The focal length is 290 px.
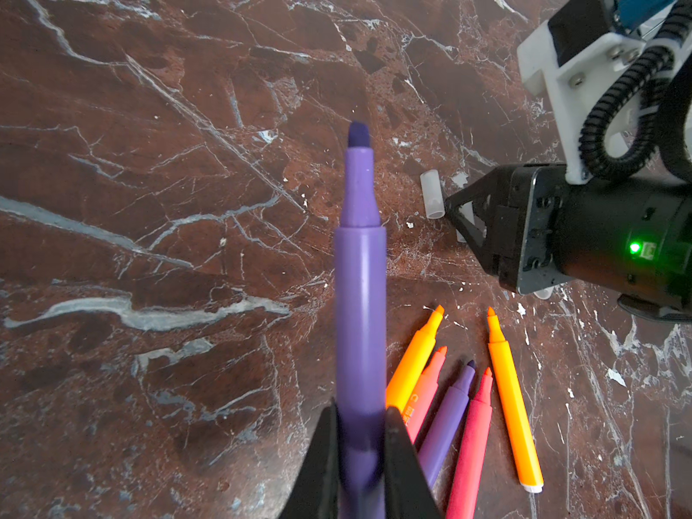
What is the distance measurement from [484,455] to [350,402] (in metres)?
0.188

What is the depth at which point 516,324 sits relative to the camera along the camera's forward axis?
247mm

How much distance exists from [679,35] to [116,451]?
11.97 inches

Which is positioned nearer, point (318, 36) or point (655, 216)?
point (655, 216)

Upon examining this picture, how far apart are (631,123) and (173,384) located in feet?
0.852

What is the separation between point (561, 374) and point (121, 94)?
384 millimetres

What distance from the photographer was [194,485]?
14.8 centimetres

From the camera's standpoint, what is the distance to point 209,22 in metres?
0.214

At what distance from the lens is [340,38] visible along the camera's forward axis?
0.256 m

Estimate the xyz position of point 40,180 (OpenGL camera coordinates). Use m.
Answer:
(-0.156, 0.038, -0.158)

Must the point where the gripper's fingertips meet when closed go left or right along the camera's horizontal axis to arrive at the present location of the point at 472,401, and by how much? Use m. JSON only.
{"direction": "right", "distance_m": 0.087}

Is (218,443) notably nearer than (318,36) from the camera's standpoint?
Yes

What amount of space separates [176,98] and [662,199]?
0.266m

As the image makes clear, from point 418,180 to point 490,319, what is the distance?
0.124 m

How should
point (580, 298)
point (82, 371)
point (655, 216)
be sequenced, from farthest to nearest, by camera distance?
point (580, 298) → point (82, 371) → point (655, 216)

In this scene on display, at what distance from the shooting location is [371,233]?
0.074 meters

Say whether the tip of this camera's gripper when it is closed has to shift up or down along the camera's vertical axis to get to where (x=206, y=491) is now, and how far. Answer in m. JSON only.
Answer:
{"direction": "down", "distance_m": 0.058}

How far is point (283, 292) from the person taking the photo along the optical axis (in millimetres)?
185

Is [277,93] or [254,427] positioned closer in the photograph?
[254,427]

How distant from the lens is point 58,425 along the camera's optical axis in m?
0.138

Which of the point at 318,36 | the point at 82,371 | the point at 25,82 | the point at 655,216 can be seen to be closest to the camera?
the point at 655,216

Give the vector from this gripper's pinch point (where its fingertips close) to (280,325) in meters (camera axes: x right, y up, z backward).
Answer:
(-0.045, 0.012, -0.085)

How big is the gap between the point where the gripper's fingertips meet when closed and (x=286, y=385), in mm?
90

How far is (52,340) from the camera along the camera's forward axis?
0.475ft

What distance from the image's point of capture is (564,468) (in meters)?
0.226

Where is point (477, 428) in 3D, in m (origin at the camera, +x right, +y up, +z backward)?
(0.091, -0.110, -0.197)

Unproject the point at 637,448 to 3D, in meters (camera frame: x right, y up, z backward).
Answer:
(0.277, -0.168, -0.260)
